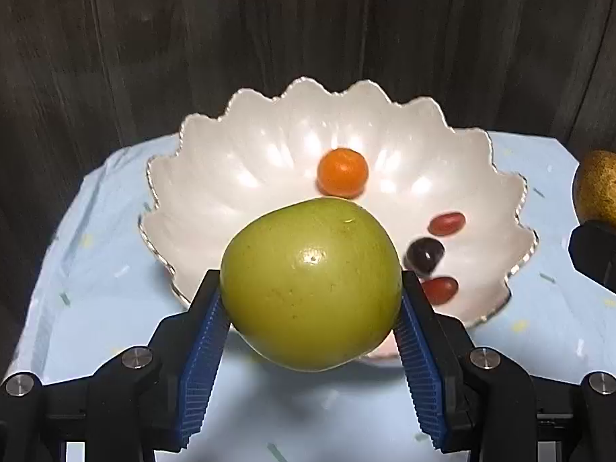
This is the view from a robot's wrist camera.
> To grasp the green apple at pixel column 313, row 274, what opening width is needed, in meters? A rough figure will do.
0.04 meters
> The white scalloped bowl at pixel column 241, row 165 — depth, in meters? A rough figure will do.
0.36 meters
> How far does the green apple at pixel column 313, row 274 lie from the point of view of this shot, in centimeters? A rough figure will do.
9 centimeters
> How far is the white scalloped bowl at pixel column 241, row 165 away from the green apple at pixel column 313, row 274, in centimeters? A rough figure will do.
28 centimeters
